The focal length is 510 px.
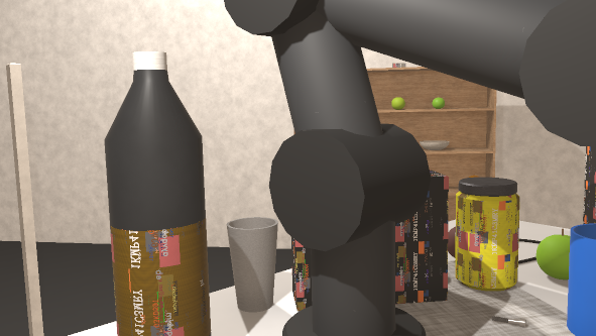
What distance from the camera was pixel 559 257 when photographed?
0.706 meters

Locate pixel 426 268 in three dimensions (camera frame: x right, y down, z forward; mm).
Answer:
(164, 129, 651)

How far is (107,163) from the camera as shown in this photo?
1.499ft

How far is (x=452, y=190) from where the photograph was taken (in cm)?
266.2

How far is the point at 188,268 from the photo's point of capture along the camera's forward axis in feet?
1.525

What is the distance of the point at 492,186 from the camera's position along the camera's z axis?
66.7cm

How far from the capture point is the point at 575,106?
353mm

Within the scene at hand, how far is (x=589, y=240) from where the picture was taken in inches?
20.81

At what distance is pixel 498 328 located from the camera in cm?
57.8

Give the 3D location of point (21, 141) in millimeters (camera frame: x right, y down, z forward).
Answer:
(-983, -94, 1828)

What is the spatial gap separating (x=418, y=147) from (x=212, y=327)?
1.055ft

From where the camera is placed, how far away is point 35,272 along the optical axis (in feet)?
6.227

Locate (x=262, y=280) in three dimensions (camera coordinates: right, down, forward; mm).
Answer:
(-44, 140, 642)
